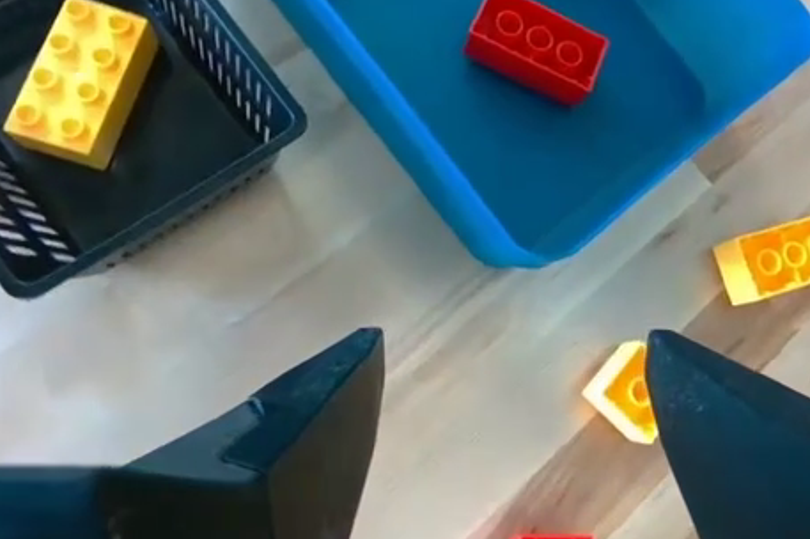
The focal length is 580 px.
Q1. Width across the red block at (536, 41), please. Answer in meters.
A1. About 0.038 m

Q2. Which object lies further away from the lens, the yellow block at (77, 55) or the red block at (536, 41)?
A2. The red block

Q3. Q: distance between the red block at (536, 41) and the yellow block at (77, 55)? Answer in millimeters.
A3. About 202 mm

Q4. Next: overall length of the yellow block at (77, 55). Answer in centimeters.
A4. About 6.6 cm

